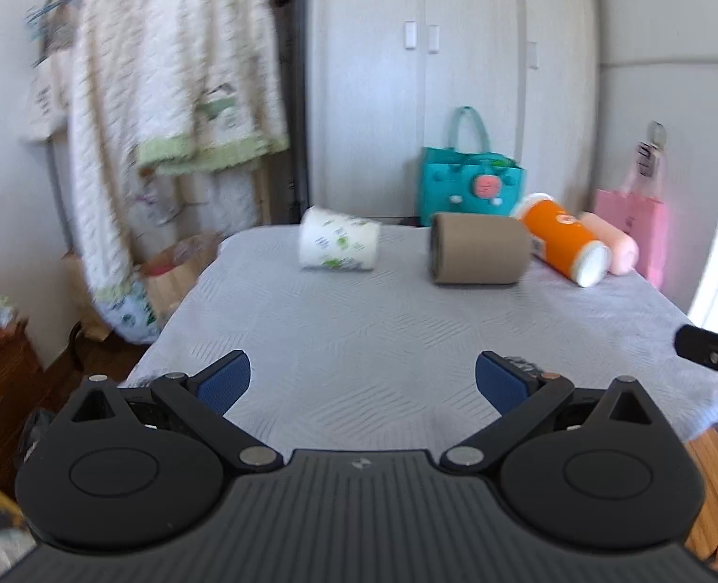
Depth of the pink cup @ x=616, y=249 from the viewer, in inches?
15.0 in
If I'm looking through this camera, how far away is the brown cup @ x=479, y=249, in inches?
13.3 in
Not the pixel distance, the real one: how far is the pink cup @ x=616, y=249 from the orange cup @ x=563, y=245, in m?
0.099 m
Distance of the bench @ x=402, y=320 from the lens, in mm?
314 mm
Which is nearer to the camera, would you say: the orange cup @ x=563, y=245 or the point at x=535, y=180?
the orange cup @ x=563, y=245
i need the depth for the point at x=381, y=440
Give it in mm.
198 mm
